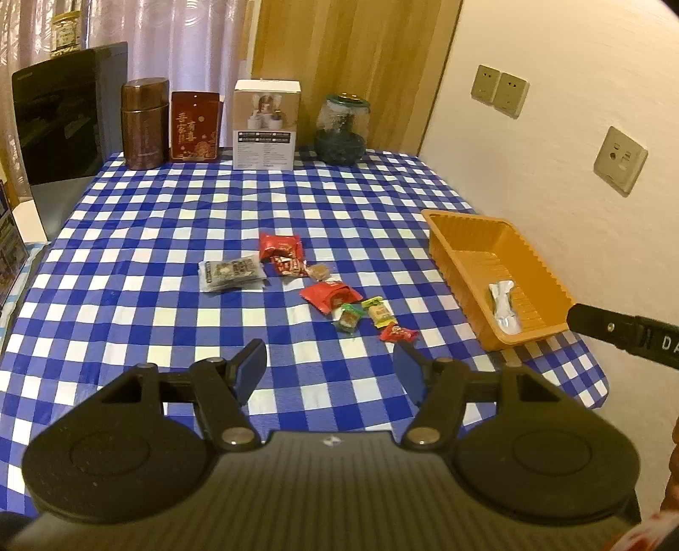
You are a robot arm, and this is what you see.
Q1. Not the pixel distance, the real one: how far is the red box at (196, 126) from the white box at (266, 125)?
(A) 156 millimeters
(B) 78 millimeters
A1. A

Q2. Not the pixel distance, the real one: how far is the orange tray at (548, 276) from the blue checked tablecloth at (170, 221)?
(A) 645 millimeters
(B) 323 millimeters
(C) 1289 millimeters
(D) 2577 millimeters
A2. A

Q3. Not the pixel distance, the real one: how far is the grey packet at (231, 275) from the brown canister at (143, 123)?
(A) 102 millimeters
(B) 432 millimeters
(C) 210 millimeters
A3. B

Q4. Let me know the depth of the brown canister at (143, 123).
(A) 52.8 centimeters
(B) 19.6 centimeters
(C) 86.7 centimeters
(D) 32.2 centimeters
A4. A

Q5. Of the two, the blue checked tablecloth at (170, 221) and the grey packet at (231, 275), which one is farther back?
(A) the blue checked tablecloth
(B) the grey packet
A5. A

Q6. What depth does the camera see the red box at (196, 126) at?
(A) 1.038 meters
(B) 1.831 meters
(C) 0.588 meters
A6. C

